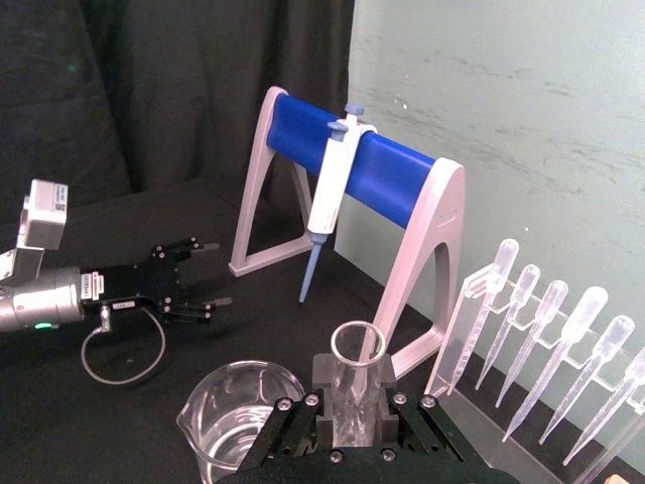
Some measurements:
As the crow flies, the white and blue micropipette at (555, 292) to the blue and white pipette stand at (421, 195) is 0.131m.
